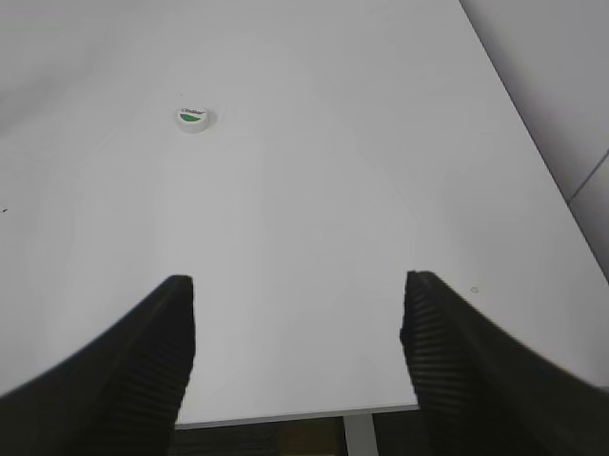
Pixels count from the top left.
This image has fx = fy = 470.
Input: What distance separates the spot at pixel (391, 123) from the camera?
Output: The depth is 439mm.
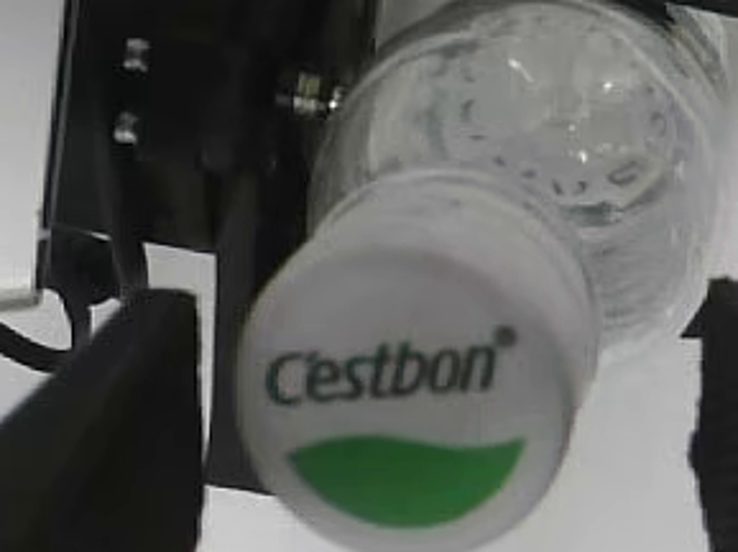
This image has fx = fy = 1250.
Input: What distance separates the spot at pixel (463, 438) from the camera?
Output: The depth is 82mm.
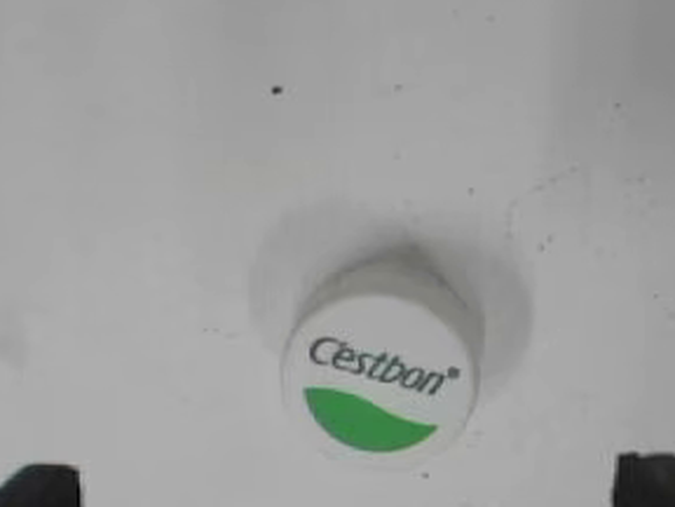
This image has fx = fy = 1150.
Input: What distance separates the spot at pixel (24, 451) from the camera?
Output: The depth is 206mm.
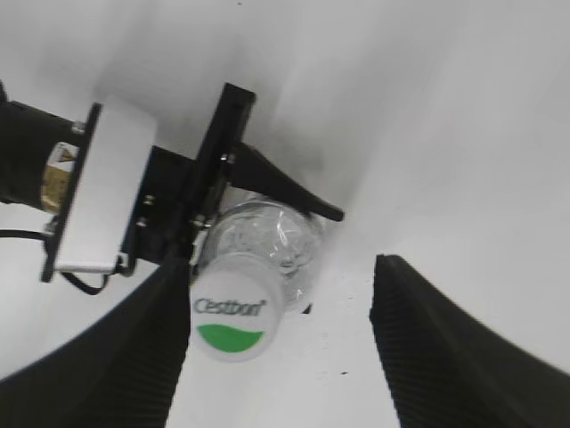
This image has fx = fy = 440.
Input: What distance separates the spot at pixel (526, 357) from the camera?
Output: The depth is 73mm.
